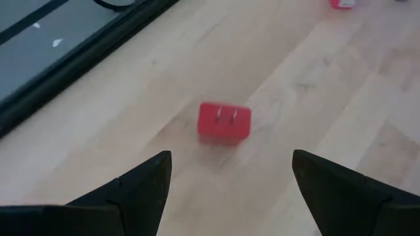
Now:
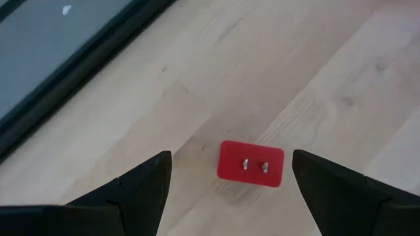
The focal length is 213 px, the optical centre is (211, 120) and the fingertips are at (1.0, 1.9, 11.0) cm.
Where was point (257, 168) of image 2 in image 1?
[229, 123]
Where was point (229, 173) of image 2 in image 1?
[206, 129]
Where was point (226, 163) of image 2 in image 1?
[204, 121]
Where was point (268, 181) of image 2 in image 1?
[237, 133]
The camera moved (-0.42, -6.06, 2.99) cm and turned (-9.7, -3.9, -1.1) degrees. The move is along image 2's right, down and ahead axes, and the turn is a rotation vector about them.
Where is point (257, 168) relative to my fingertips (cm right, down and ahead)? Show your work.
Same point in image 1: (229, 123)
Lens distortion: small
Corrected for the turn = (229, 123) rotated by (9.7, 3.9, 1.1) degrees = (244, 87)
Shift in y = 87 - 168 = -81 px
Pixels from centre = 87 - 120 = -33 px
Depth = (focal length · move down - pixels from centre · move ahead) / shift = (213 · (-6.06) - (-33) · 2.99) / (-81) = (-1290.78 - (-98.67)) / (-81) = -1192.11 / (-81) = 14.7 cm
Right of the camera = (x - centre x) · depth / focal length = (257 - 211) · 14.7 / 213 = 3.2 cm
Down from the camera = (y - centre y) · depth / focal length = (168 - 120) · 14.7 / 213 = 3.3 cm
Offset = (right, down, depth) - fingertips = (3.2, 3.3, 14.7) - (1.0, 1.9, 11.0) = (2.2, 1.4, 3.7) cm
Between the fingers? no
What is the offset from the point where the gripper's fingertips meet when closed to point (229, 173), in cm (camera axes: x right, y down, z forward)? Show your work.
Same point in image 1: (206, 129)
Lens distortion: small
Corrected for the turn = (206, 129) rotated by (9.7, 3.9, 1.1) degrees = (221, 93)
Shift in y = 93 - 173 = -80 px
Pixels from centre = 93 - 120 = -27 px
Depth = (focal length · move down - pixels from centre · move ahead) / shift = (213 · (-6.06) - (-27) · 2.99) / (-80) = (-1290.78 - (-80.73)) / (-80) = -1210.05 / (-80) = 15.1 cm
Right of the camera = (x - centre x) · depth / focal length = (229 - 211) · 15.1 / 213 = 1.3 cm
Down from the camera = (y - centre y) · depth / focal length = (173 - 120) · 15.1 / 213 = 3.8 cm
Offset = (right, down, depth) - fingertips = (1.3, 3.8, 15.1) - (1.0, 1.9, 11.0) = (0.3, 1.9, 4.1) cm
Between the fingers? no
